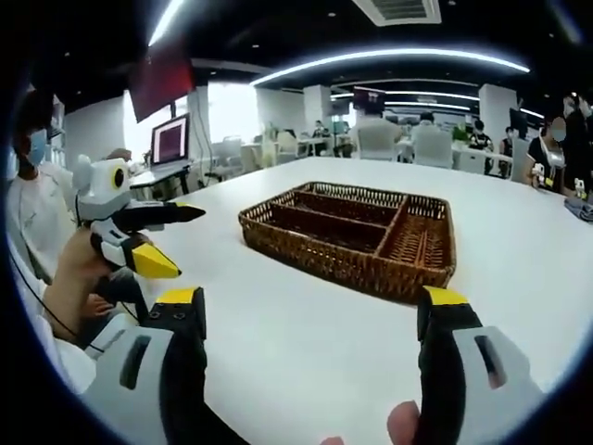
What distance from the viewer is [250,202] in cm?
55.6

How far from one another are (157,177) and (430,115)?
2.81 m

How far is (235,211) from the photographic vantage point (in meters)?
0.49

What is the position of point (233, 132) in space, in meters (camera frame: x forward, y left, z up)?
(4.180, 1.739, 1.759)

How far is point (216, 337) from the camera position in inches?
6.24

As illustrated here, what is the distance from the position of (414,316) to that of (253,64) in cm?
483.7

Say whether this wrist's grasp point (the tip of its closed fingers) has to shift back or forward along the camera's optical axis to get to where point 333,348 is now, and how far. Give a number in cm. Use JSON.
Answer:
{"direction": "forward", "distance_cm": 2.7}

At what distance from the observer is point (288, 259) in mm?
284

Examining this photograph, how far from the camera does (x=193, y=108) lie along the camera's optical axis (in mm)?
3307

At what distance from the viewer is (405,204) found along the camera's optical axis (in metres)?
0.34

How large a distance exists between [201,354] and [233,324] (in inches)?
5.41

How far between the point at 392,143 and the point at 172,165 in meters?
1.99

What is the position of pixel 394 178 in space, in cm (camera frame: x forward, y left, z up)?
(72.3, -34.1, 11.2)

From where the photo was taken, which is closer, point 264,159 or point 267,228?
point 267,228

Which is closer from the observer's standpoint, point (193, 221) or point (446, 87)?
point (193, 221)

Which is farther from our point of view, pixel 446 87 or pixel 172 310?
pixel 446 87

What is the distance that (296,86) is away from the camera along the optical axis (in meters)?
4.97

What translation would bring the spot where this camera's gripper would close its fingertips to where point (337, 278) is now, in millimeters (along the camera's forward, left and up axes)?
(116, -28, -38)

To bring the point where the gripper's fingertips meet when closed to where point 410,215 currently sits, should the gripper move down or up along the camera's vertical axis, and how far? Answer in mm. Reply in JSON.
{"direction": "up", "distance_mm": 37}

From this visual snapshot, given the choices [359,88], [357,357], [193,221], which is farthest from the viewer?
[359,88]

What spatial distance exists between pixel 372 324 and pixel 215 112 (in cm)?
471.5

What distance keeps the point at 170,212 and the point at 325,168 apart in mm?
817

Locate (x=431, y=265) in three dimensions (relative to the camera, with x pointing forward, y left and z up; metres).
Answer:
(0.234, -0.177, -0.085)

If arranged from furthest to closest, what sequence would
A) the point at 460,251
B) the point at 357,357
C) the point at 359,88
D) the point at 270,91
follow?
the point at 270,91 → the point at 359,88 → the point at 460,251 → the point at 357,357

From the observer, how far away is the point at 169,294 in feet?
0.28

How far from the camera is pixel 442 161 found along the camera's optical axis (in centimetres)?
175.7

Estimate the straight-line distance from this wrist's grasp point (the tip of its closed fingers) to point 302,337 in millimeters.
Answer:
91
